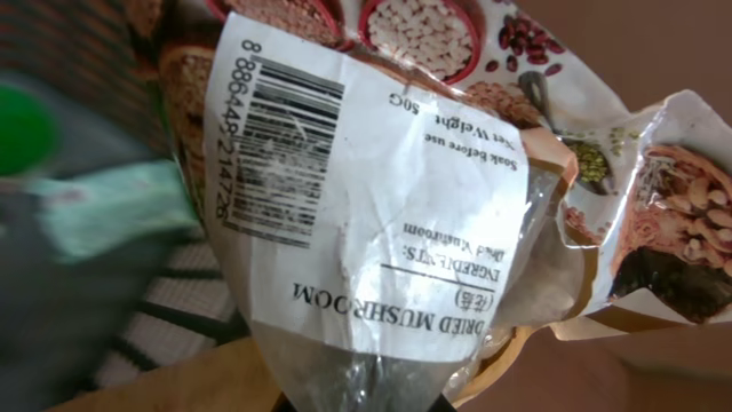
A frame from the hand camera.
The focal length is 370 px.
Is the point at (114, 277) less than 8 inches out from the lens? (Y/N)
N
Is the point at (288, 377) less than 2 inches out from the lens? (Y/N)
N
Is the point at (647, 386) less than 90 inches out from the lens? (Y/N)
Y
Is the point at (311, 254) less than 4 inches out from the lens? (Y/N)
Y
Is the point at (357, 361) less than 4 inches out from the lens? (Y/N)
Y
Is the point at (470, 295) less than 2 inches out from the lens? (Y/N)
N
